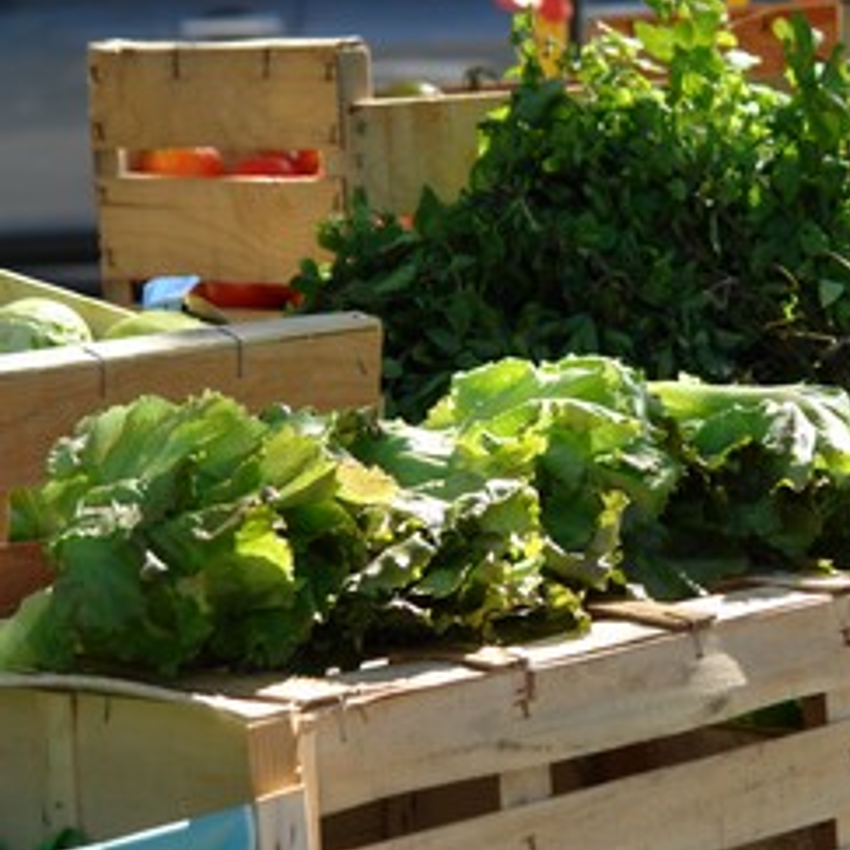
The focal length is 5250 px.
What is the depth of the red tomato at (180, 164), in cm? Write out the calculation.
Endpoints: (135, 161), (224, 161)
Physical size ≈ 14.4 cm
Size in the image = 224 − 135 = 89 px
Depth = focal length × physical size ÷ size in the image = 5250 × 14.4 ÷ 89 = 849.4 cm
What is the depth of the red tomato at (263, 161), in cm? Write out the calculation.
Endpoints: (230, 168), (296, 168)
Physical size ≈ 10.6 cm
Size in the image = 296 − 230 = 66 px
Depth = focal length × physical size ÷ size in the image = 5250 × 10.6 ÷ 66 = 843.2 cm
